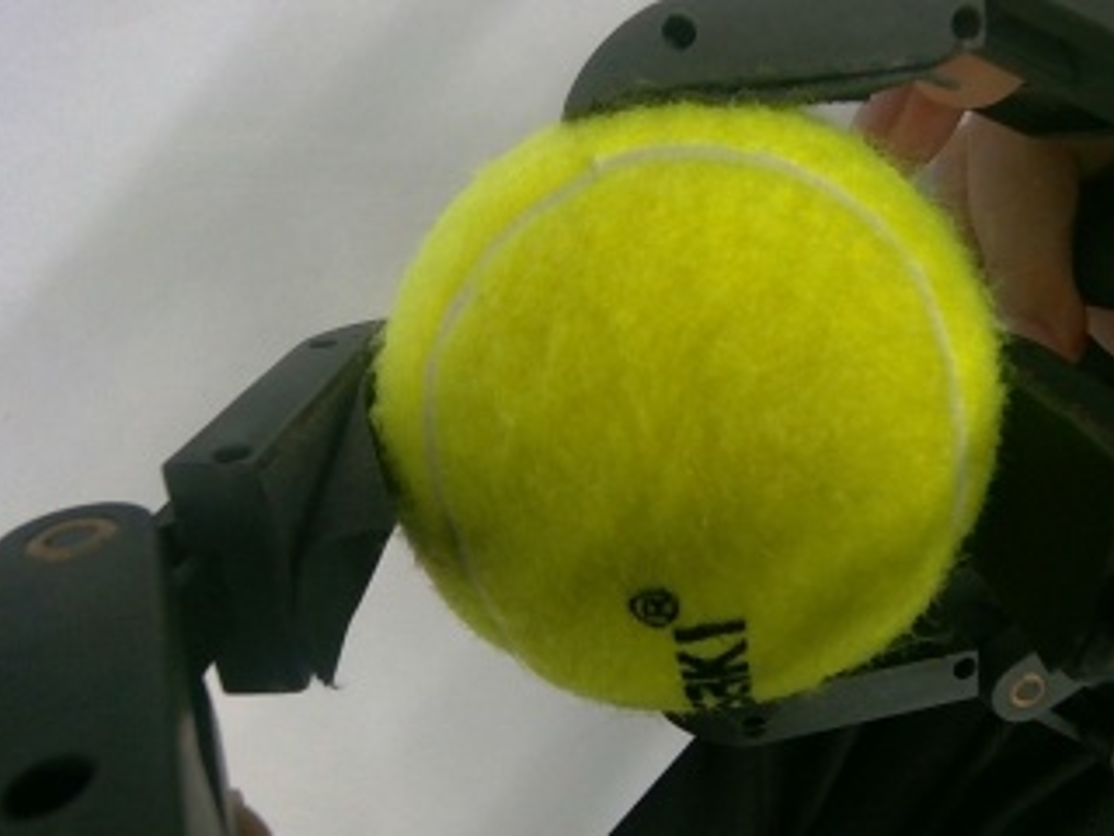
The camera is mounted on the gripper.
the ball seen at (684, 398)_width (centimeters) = 7
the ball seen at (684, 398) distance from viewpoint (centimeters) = 7
